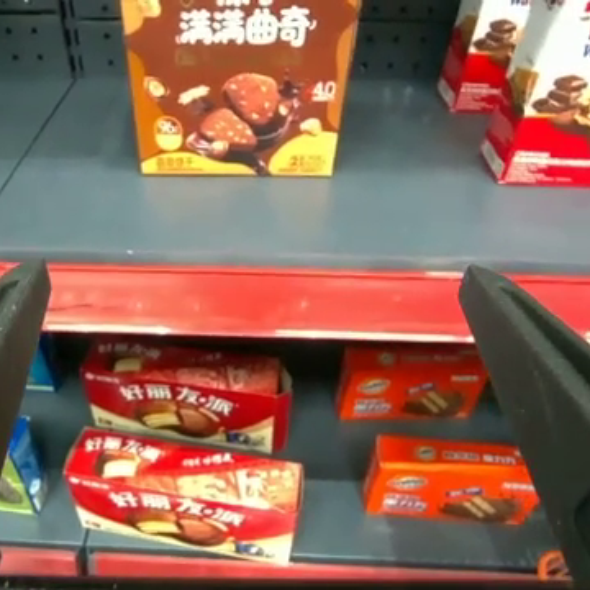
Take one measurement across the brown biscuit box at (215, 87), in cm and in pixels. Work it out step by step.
Real size: about 13.2 cm
Opposite edges: (131, 87), (344, 87)
Size in the image = 344 - 131 = 213 px
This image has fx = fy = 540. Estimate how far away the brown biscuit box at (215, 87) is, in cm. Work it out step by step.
Distance = focal length * real size / size in the image = 540 * 13.2 / 213 = 33.5 cm
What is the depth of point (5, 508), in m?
0.61
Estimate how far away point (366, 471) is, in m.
0.65
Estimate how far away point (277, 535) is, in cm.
53.7
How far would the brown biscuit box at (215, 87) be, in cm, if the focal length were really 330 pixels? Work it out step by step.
Distance = focal length * real size / size in the image = 330 * 13.2 / 213 = 20.5 cm
